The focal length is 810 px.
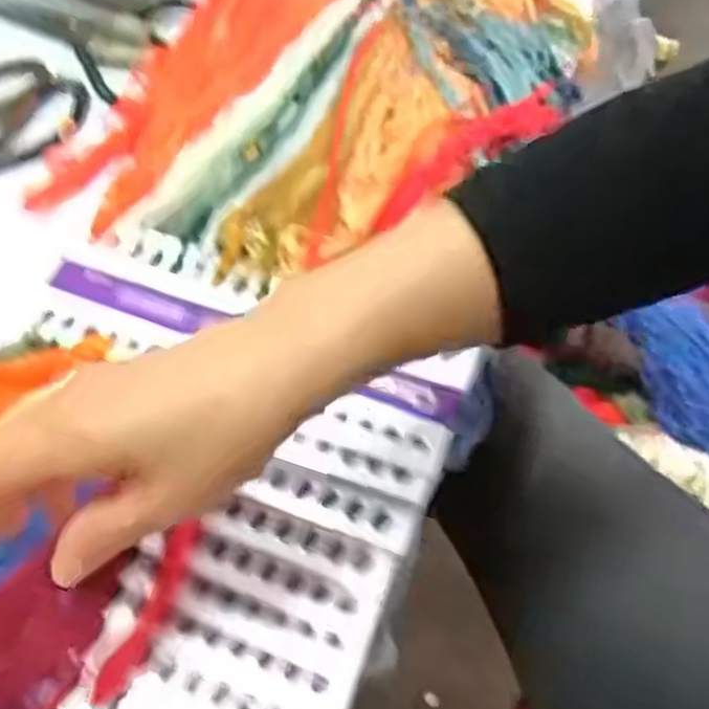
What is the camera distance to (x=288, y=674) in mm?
365

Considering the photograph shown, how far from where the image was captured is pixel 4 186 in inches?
21.18

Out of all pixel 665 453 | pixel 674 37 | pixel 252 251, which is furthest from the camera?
pixel 674 37

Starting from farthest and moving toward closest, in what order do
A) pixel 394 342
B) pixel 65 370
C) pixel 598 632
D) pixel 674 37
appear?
1. pixel 674 37
2. pixel 598 632
3. pixel 65 370
4. pixel 394 342

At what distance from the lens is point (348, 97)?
0.52 metres

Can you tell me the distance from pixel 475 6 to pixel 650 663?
469 mm

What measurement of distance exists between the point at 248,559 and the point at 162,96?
32.3 cm

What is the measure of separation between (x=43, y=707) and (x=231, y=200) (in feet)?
0.95

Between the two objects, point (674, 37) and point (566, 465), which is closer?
point (566, 465)

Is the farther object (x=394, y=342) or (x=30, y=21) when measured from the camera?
(x=30, y=21)

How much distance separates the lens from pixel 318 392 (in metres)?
0.28

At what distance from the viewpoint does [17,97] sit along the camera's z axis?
0.59 meters

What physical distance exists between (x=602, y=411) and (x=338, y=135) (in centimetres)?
65.4

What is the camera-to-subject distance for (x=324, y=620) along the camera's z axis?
378 mm

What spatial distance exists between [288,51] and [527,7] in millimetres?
192

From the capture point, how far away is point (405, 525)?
1.276 feet

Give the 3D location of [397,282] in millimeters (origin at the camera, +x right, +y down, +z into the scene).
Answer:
(14, -24, 277)

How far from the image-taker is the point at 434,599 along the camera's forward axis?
100.6 centimetres

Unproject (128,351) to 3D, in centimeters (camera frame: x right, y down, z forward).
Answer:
(-12.2, -0.2, 42.8)

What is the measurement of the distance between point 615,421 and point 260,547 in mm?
744

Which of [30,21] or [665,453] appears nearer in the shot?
[30,21]

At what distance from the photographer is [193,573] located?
38.5cm

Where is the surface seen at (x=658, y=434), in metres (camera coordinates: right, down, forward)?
(0.363, 0.097, 1.022)
